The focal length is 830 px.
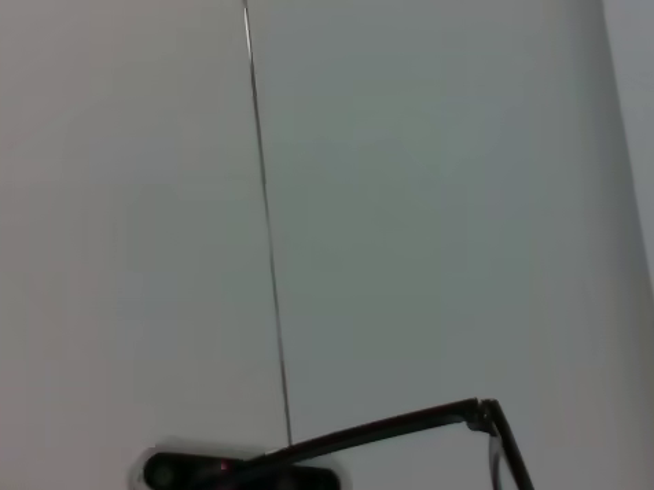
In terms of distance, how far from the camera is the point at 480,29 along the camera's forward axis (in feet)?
2.480

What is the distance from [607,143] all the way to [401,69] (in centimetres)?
21.0

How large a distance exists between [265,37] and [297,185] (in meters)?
0.131

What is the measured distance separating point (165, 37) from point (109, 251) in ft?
0.614

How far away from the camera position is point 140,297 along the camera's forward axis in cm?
69.6

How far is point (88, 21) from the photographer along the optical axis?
71.0cm

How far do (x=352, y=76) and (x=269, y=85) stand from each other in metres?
0.073

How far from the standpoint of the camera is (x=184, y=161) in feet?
2.332

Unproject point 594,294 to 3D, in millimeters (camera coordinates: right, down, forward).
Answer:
(252, 47, 778)

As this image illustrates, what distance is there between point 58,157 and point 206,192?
0.122m

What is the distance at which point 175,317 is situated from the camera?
0.698 metres

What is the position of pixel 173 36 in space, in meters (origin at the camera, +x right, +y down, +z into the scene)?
(-0.129, -0.177, 0.716)

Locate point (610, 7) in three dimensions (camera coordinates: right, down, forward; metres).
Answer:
(0.255, -0.214, 0.746)

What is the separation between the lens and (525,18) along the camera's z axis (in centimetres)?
76.3

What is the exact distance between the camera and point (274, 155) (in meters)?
0.723

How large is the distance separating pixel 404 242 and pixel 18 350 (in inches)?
13.06

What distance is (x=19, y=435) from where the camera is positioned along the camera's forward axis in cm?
66.8

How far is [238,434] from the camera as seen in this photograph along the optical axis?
69.8cm
